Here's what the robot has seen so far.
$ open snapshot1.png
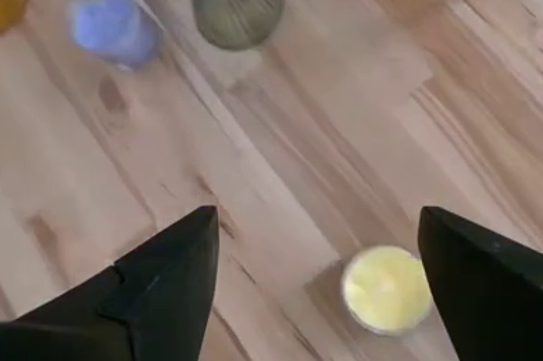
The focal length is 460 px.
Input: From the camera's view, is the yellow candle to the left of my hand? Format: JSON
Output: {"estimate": false}
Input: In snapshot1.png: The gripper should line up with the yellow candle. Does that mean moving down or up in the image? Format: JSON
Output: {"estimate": "down"}
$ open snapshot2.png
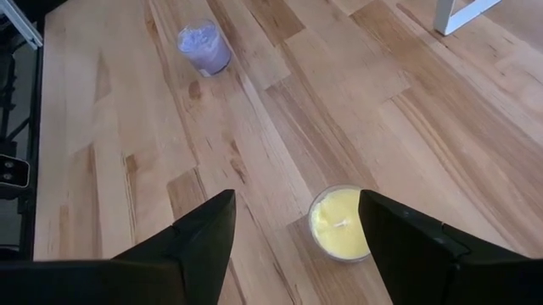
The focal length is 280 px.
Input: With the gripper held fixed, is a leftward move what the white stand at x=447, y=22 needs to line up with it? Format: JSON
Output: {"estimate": true}
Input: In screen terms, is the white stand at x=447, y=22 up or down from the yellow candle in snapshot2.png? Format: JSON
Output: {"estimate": "up"}
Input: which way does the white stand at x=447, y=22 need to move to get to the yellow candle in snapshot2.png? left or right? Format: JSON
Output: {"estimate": "left"}
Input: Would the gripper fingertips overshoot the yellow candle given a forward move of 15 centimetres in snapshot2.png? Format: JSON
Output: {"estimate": true}
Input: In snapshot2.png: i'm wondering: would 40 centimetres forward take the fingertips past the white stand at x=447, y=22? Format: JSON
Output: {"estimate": true}
